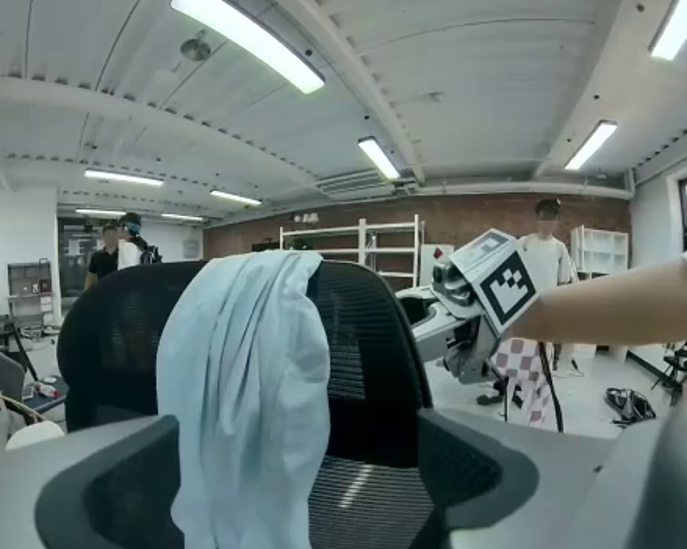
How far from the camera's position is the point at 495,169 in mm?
3782

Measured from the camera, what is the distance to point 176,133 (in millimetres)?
2220

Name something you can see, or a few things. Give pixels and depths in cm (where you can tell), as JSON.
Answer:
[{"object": "garment", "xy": [246, 402]}, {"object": "backrest", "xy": [373, 369], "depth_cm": 15.6}]

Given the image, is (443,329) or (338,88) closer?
(443,329)

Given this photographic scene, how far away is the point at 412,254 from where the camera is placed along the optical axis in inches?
170.24

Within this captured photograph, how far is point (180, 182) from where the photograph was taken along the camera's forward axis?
3852 millimetres

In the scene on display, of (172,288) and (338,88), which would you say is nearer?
(172,288)

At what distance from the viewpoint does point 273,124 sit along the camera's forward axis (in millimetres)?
2654

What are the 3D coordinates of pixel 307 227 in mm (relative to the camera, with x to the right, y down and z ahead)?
(-728, -985, 4836)

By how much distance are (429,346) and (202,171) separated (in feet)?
15.626

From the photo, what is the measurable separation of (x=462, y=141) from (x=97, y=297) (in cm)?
394.2

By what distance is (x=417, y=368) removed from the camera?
0.151 meters

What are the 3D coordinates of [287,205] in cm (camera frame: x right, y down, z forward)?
(-116.3, -148.7, 485.8)

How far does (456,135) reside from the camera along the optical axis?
290.0cm

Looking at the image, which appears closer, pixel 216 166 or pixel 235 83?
pixel 235 83

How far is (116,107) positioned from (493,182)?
5.358 meters

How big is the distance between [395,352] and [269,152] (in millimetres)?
4007

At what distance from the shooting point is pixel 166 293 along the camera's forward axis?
0.591 feet
